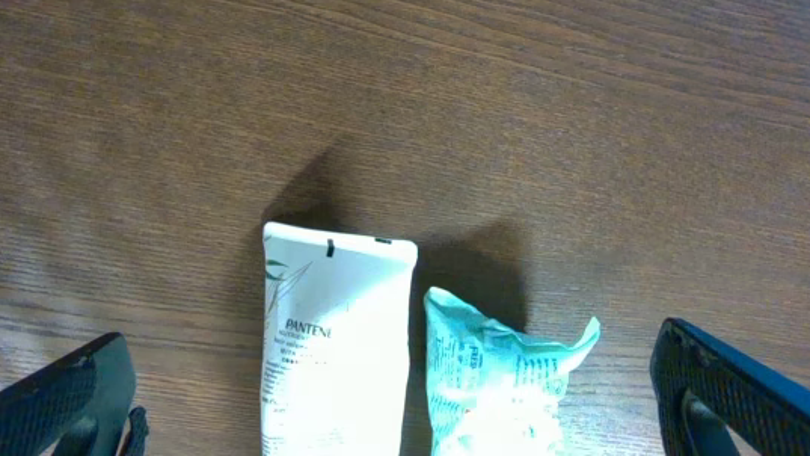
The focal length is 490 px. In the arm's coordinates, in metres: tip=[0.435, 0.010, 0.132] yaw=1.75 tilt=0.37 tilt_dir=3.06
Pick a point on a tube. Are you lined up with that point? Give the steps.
Tube: at (338, 274)
Spot straight below the gripper: (352, 240)
Offset right in the image ~ -0.006 m
Offset up in the image ~ -0.014 m
Image right, in the arm's axes = (cos(yaw), sin(yaw)) = (cos(1.75), sin(1.75)) = (-0.178, 0.984)
Image up, in the arm's axes = (-sin(yaw), cos(yaw)) = (-0.984, -0.178)
Move = offset right * image right + offset up * image up = -0.006 * (-0.178, 0.984) + (-0.014) * (-0.984, -0.178) = (0.015, -0.003) m
Goal = tip + move = (0.435, 0.010) + (0.015, -0.003) = (0.450, 0.007) m
Distance to move = sqrt(0.015**2 + (-0.003)**2) = 0.015 m
Lined up (within 0.02 m)? 0.015 < 0.02, so yes
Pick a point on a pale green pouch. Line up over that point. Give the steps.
Pale green pouch: at (498, 370)
Spot straight below the gripper: (352, 240)
Offset right in the image ~ 0.062 m
Offset up in the image ~ -0.053 m
Image right, in the arm's axes = (cos(yaw), sin(yaw)) = (cos(1.75), sin(1.75)) = (-0.178, 0.984)
Image up, in the arm's axes = (-sin(yaw), cos(yaw)) = (-0.984, -0.178)
Move = offset right * image right + offset up * image up = 0.062 * (-0.178, 0.984) + (-0.053) * (-0.984, -0.178) = (0.041, 0.070) m
Goal = tip + move = (0.435, 0.010) + (0.041, 0.070) = (0.476, 0.080) m
Distance to move = sqrt(0.041**2 + 0.070**2) = 0.081 m
Lined up already (within 0.02 m)? 0.081 >= 0.02, so no
